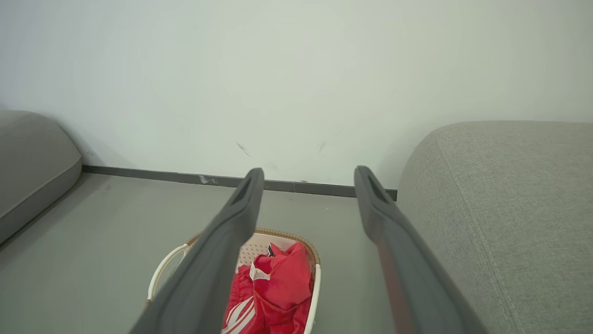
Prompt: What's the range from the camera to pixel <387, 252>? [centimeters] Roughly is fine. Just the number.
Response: 7

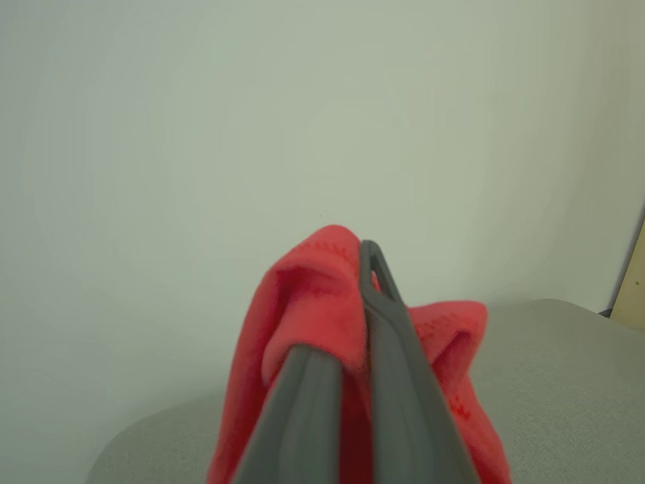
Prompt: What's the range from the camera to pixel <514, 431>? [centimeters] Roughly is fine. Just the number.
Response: 38

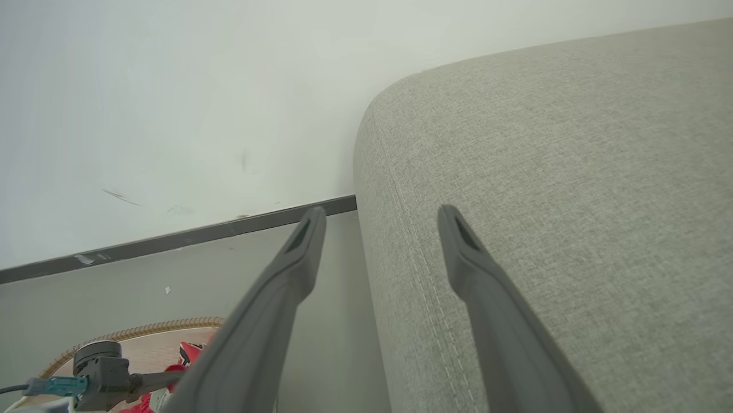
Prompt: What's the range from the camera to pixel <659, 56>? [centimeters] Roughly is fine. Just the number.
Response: 22

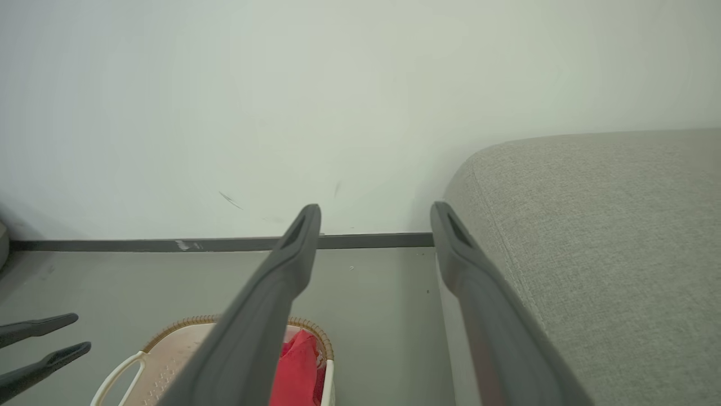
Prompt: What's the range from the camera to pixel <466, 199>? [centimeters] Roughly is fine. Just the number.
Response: 33

